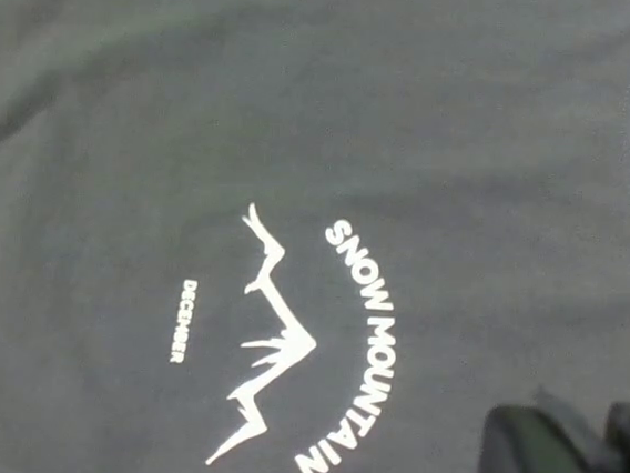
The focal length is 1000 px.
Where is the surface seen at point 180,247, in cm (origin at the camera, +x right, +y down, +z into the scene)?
(-4.7, 0.4, 35.0)

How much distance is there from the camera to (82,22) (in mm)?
372

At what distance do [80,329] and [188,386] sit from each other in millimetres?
42

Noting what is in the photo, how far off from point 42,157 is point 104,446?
0.106 m

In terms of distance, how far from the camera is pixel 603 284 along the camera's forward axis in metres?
0.364

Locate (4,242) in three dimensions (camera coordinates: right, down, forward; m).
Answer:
(-0.108, 0.002, 0.343)

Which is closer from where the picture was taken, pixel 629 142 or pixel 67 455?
pixel 67 455

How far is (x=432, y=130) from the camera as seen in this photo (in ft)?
1.232

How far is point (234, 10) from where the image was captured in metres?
0.381

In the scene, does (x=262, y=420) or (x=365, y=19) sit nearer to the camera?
(x=262, y=420)

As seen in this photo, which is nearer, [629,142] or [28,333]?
[28,333]

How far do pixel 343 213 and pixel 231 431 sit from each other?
0.087 meters

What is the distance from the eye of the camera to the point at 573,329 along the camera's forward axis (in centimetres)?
35.8

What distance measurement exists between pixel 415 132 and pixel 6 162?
0.149 meters

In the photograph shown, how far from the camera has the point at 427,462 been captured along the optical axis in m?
0.337

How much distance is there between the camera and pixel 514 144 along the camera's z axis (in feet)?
1.238

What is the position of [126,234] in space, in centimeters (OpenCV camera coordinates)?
(-6.6, -0.1, 34.9)

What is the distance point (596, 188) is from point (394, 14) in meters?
0.098

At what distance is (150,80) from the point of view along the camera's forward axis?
36.8cm

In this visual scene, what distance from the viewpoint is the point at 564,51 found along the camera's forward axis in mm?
392
